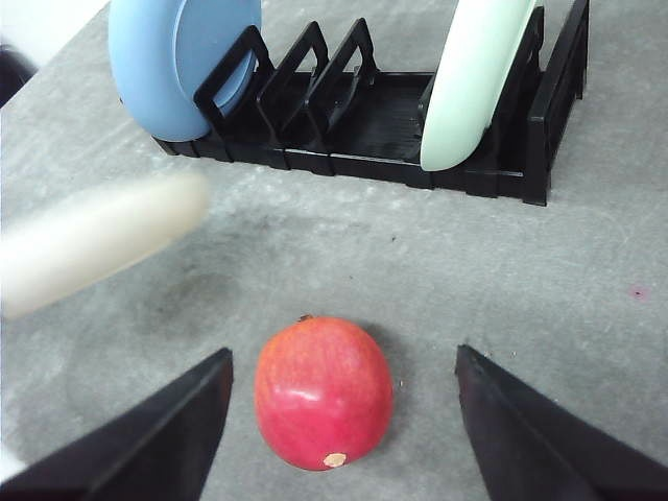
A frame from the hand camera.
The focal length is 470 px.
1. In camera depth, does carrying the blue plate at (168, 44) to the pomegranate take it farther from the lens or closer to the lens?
closer
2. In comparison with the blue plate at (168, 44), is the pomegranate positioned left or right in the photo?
right
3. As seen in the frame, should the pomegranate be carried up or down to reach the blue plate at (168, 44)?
up
